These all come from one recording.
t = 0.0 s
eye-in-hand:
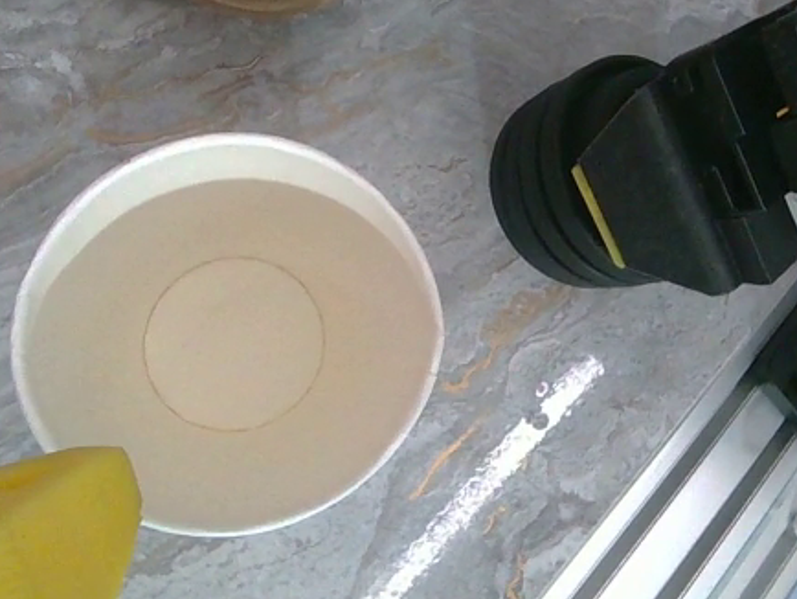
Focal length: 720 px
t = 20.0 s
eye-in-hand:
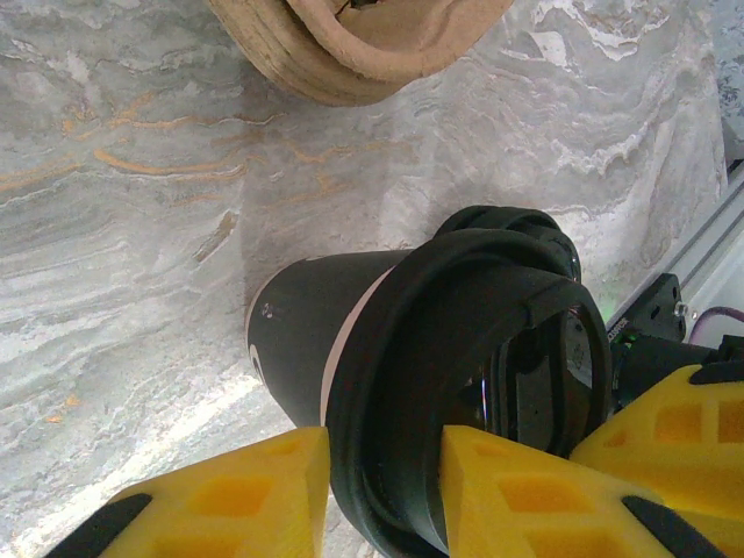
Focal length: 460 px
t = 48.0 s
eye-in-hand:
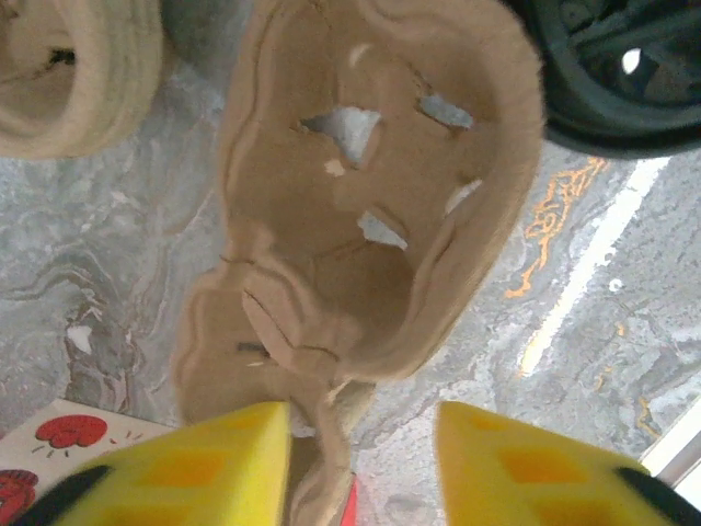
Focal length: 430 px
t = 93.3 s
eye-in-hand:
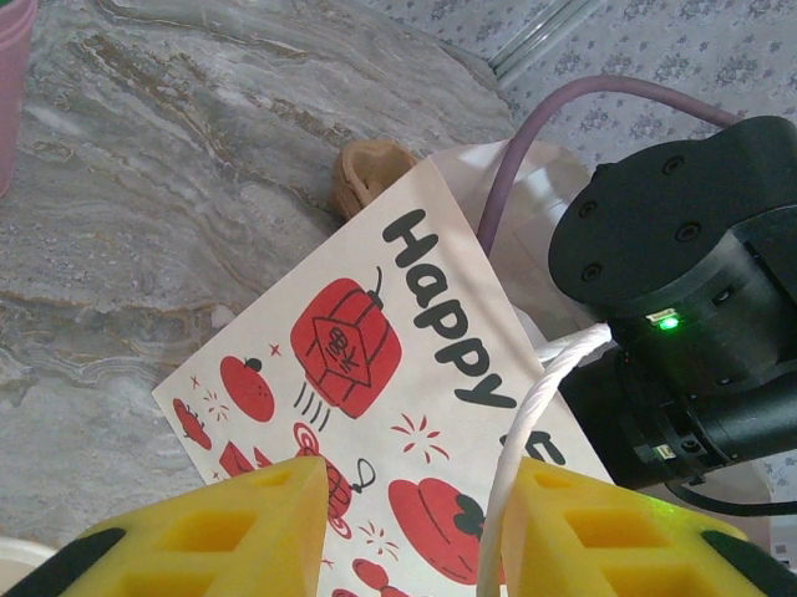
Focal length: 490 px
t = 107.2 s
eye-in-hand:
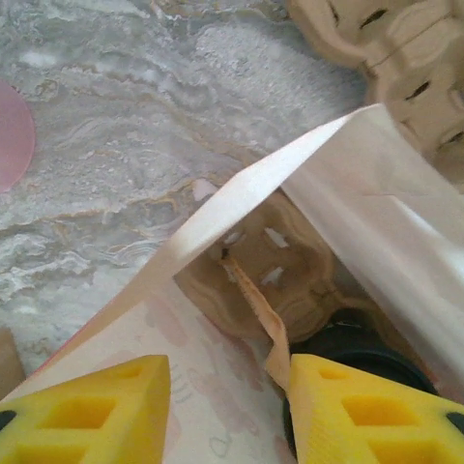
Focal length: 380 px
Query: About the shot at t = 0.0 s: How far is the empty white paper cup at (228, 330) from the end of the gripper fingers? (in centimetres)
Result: About 18.9 cm straight-line.
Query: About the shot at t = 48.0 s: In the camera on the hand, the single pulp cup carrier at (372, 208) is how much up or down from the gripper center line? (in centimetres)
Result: Shift 2.1 cm up to line up.
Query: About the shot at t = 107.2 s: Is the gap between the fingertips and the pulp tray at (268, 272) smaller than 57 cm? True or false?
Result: True.
